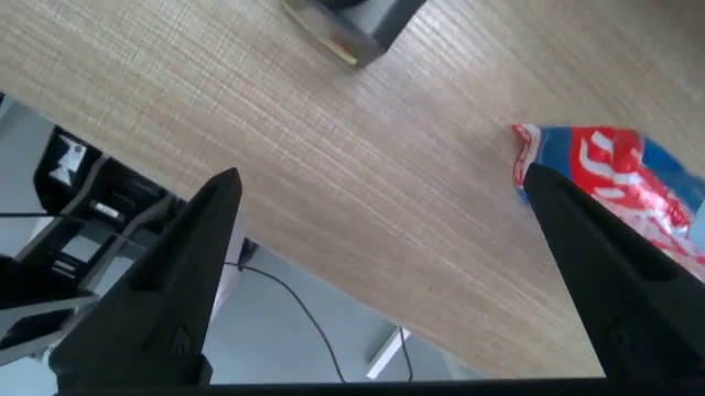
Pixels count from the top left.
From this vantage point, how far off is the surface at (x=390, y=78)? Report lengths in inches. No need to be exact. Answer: Around 9 inches
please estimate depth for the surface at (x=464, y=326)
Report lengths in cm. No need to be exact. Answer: Around 28 centimeters
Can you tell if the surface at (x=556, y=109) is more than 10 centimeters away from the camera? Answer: Yes
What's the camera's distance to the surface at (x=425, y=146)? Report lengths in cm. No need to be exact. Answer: Around 25 centimeters
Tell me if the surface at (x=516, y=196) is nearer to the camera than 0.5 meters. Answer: Yes
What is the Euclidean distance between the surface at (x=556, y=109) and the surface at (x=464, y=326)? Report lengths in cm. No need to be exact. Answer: Around 17 centimeters
